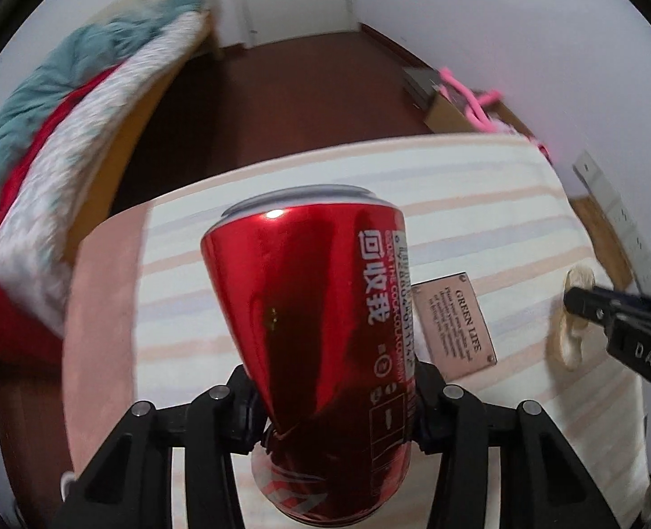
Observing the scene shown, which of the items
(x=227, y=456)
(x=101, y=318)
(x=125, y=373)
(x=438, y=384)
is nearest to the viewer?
(x=227, y=456)

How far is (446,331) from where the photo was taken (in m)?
0.182

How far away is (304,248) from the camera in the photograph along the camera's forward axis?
6.3 cm

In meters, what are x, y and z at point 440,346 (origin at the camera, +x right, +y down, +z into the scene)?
(0.081, 0.058, 0.178)

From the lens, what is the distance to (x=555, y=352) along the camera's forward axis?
16.1 cm

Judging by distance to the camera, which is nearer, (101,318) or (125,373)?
(125,373)

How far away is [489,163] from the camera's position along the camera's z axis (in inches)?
10.05

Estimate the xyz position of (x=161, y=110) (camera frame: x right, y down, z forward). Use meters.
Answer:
(-0.970, -0.900, 1.224)

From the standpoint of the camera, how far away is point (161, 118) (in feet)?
3.850

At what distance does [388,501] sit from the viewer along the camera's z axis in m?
0.130

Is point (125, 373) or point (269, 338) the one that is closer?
point (269, 338)

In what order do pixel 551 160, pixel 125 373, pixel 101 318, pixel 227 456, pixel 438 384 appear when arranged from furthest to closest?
pixel 551 160, pixel 101 318, pixel 125 373, pixel 438 384, pixel 227 456

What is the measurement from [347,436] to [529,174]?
335 millimetres

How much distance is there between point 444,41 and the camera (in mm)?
856

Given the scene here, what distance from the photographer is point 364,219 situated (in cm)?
6.7

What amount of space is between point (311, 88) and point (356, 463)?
1410 millimetres

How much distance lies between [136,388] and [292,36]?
239.1cm

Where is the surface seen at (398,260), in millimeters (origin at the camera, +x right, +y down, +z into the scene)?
(20, -1, 74)

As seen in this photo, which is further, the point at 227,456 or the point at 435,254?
the point at 435,254

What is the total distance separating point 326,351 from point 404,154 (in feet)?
0.834

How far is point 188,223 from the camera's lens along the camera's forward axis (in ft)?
0.799

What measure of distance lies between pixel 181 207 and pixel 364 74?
1.379 metres

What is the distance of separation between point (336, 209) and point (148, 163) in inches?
51.11
